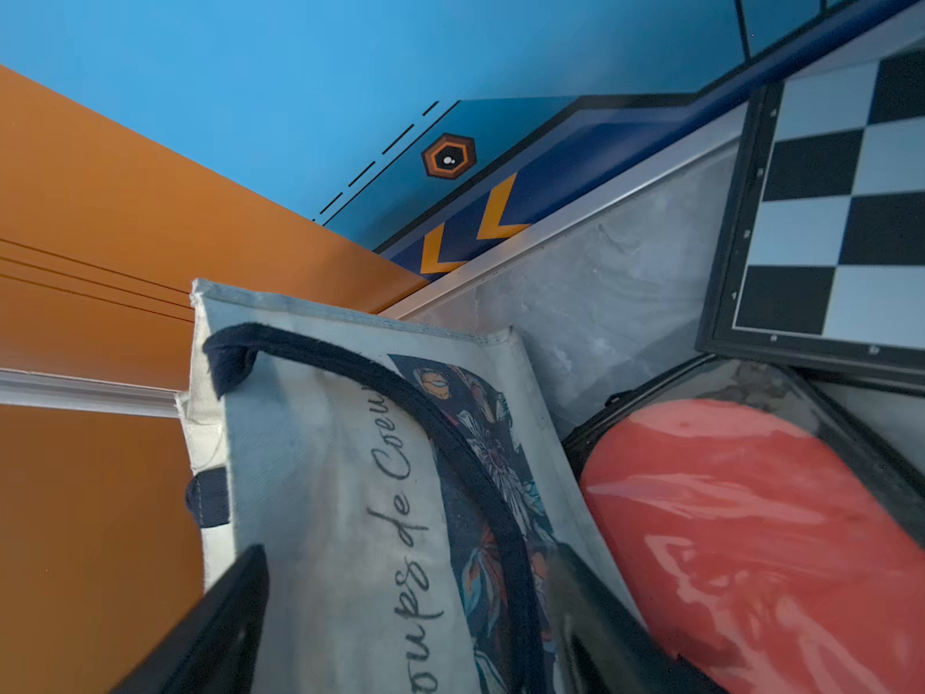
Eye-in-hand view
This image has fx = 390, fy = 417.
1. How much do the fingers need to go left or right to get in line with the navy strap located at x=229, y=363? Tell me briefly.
Estimate: 0.066 m to the left.
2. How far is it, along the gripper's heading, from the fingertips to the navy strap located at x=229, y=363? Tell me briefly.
Close to 0.063 m.
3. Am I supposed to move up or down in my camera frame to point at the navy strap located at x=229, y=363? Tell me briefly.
Up, toward the navy strap located at x=229, y=363.
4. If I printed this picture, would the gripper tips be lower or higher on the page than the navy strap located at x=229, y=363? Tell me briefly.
The gripper tips are lower in the picture.
